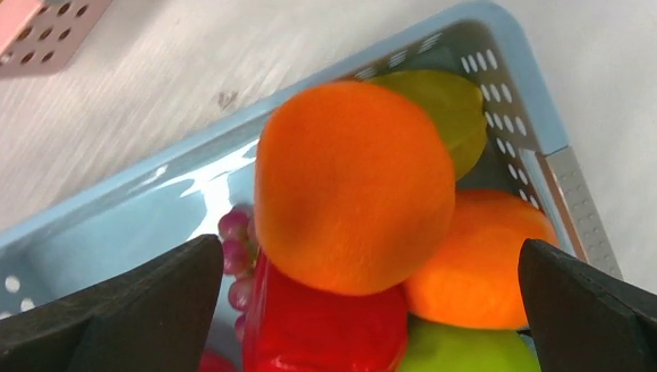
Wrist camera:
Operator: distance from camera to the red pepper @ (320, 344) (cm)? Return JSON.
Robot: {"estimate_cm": 19.1}
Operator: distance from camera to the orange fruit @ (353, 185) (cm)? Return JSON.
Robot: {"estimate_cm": 14.9}
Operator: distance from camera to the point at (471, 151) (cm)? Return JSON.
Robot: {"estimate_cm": 21.8}
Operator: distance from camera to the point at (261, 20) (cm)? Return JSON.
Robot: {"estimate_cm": 26.2}
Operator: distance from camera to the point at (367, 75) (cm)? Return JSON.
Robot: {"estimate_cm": 21.2}
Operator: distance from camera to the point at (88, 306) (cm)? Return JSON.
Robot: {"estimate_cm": 9.5}
